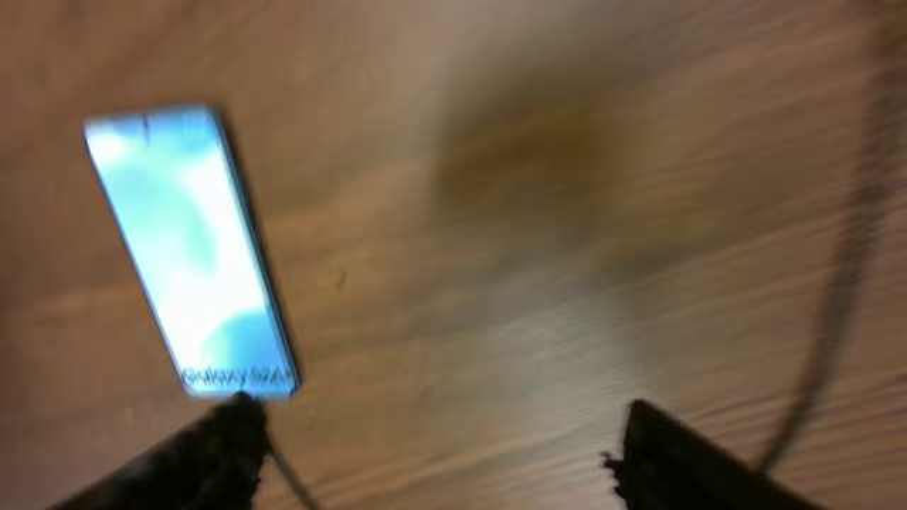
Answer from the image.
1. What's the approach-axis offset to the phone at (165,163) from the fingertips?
5.5 inches
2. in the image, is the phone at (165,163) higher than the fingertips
yes
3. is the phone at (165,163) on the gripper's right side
no
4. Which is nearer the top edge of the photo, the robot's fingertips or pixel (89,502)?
the robot's fingertips
